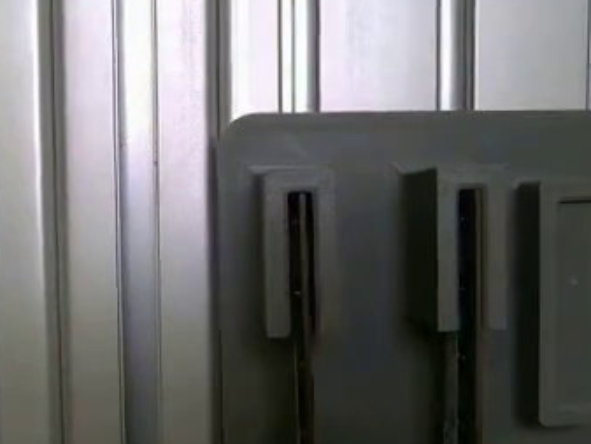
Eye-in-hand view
* **the brown-edged card @ [453, 365] z-depth:** 154 millimeters
* **estimated depth of the ram @ [302, 311]:** 150 millimeters
* **pixel [170, 364] depth value:** 167 millimeters
* **the grey tray @ [381, 420] depth:** 164 millimeters
